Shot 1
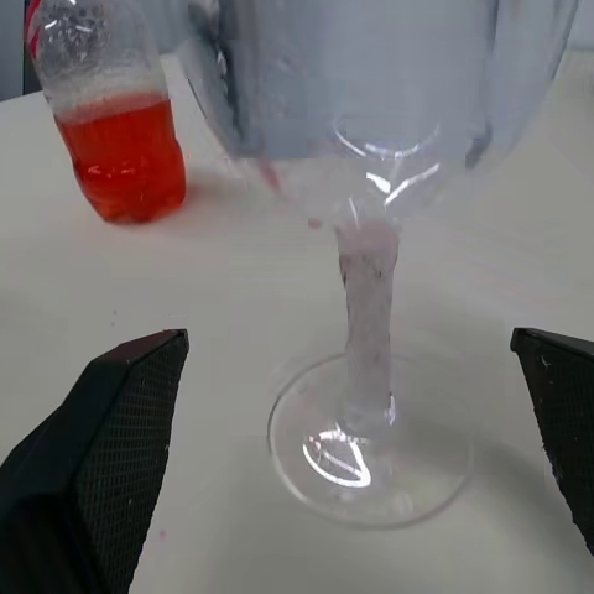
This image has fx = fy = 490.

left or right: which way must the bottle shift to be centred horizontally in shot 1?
right
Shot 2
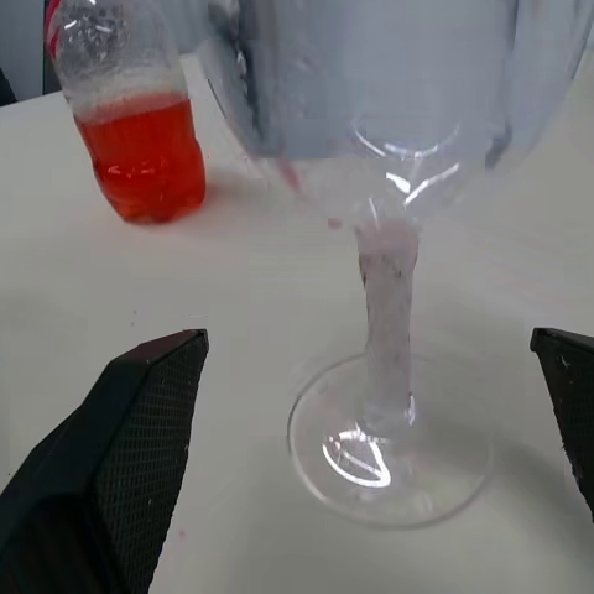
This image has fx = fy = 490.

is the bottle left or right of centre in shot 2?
left
